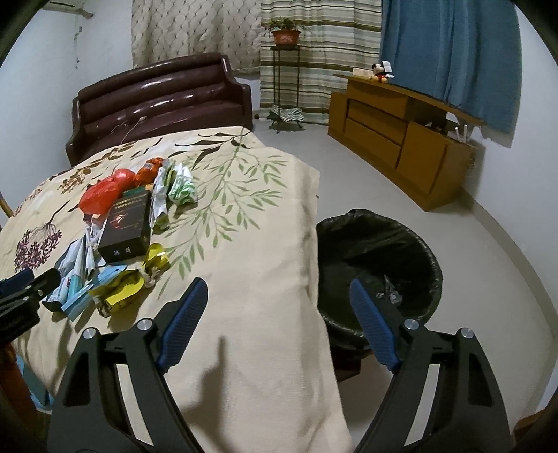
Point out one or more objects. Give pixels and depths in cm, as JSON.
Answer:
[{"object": "plant stand", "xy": [286, 69], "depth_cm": 190.1}, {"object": "yellow wrapper", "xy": [122, 289], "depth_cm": 13.1}, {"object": "wooden cabinet", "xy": [401, 139], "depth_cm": 119.3}, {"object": "black-lined bin", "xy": [379, 264], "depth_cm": 39.0}]

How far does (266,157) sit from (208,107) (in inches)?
77.50

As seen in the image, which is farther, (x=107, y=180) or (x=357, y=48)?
(x=357, y=48)

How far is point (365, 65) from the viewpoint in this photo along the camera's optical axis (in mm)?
1688

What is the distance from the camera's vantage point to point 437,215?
114.9 cm

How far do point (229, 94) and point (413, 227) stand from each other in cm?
216.5

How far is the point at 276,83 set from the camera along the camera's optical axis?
6.776ft

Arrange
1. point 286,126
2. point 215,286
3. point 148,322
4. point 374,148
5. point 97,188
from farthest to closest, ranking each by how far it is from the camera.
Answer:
point 286,126 > point 374,148 > point 97,188 > point 215,286 > point 148,322

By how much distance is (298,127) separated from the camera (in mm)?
2288

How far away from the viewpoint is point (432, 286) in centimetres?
25.9

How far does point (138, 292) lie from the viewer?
0.492ft

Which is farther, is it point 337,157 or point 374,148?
point 337,157

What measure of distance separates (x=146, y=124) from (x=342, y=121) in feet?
5.992

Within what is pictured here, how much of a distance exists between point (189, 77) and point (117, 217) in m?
2.458

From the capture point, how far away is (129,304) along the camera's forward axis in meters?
0.141

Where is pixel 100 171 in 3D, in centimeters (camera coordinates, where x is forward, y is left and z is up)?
(32.9, 37.8, 11.3)

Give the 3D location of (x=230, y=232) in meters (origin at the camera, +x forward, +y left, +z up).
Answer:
(0.203, 0.047, -0.008)

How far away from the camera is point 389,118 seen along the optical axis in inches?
48.26
